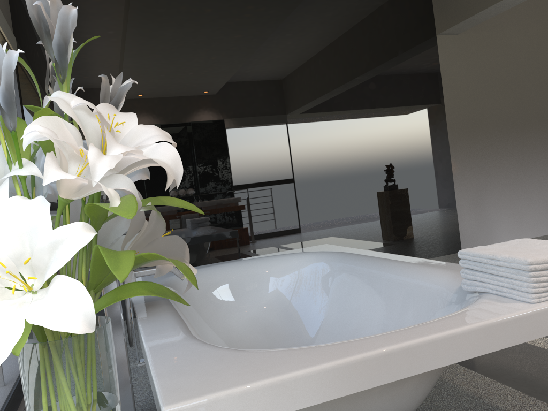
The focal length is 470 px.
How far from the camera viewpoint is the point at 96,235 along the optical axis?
2.53ft

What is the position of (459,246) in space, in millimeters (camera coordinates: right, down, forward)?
(1981, 492, 5056)

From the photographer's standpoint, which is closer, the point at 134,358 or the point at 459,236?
the point at 134,358

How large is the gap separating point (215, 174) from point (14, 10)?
6.60 feet

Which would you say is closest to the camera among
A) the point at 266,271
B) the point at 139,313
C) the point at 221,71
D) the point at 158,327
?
the point at 158,327

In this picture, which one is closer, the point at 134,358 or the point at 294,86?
the point at 134,358

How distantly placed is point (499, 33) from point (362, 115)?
2.02 metres

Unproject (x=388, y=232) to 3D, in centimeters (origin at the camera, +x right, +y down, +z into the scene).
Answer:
(115, 32, 476)

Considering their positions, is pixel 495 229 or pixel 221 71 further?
pixel 495 229

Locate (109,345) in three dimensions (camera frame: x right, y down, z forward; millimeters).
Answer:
(-262, 231, 754)

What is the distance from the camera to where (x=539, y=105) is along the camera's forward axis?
17.9ft

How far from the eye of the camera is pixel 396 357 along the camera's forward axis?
1151mm

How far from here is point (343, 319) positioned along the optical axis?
97.5 inches

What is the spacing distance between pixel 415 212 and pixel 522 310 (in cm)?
366

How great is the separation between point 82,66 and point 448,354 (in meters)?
3.62

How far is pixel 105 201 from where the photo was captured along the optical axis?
3884mm

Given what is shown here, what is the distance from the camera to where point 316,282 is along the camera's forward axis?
2.79 metres

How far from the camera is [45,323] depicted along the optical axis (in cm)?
56

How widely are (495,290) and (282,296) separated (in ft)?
5.02

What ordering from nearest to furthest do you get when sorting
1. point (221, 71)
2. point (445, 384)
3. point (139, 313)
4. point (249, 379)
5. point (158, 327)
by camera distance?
point (249, 379)
point (158, 327)
point (139, 313)
point (445, 384)
point (221, 71)

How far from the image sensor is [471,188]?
5121 mm

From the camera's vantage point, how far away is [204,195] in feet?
13.6

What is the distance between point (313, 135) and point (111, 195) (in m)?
3.97
